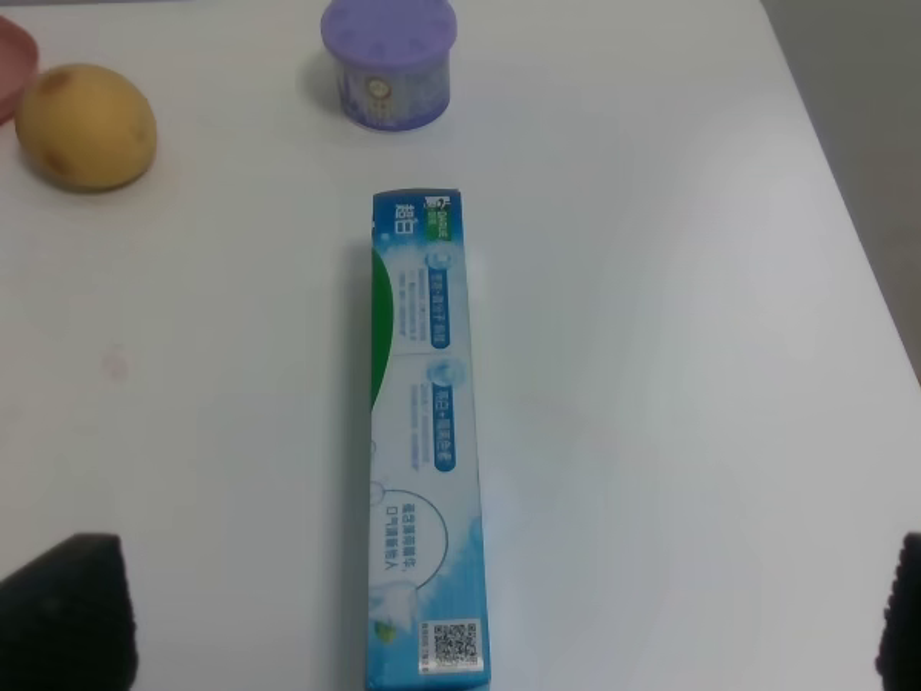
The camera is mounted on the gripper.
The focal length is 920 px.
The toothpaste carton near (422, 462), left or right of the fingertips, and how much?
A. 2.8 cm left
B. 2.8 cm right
A
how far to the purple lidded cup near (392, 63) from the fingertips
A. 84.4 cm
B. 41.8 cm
B
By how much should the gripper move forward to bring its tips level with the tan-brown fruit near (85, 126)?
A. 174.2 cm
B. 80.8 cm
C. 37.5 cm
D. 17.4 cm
C
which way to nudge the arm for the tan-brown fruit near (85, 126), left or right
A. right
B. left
B
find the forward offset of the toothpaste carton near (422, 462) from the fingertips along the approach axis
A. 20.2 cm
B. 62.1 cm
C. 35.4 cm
A
